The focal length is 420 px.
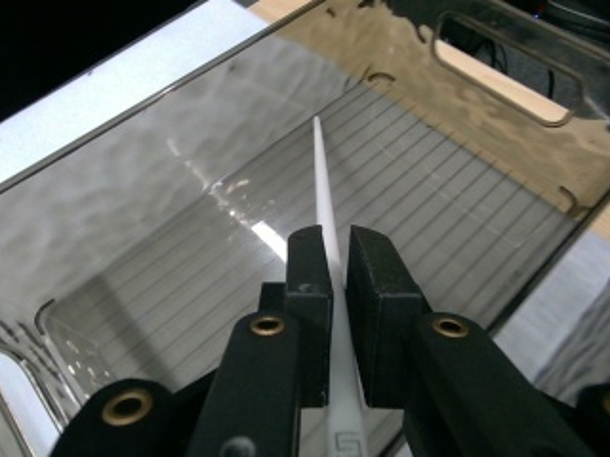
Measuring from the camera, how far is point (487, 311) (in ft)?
0.654

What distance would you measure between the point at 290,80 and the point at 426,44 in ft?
0.281

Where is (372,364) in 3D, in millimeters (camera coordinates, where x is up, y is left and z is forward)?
(-24, -12, 75)

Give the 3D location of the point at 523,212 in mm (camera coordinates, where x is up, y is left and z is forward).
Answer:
(9, -118, 226)

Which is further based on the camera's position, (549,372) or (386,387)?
(549,372)

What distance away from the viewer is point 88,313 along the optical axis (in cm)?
20.1

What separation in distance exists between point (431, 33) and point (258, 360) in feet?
0.768

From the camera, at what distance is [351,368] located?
86 millimetres

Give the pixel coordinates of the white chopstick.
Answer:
[325,202]

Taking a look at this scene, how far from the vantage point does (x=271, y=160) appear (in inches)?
9.55

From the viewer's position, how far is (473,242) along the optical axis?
0.218 meters

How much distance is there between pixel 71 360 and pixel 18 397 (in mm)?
27

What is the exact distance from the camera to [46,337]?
7.65 inches

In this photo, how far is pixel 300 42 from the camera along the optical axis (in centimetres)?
21.5

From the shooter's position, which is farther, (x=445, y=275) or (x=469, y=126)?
(x=469, y=126)

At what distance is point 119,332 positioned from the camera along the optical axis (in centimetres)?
19.7

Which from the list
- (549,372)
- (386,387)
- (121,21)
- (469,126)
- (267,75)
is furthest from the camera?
(121,21)

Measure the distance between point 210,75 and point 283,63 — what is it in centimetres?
4.6
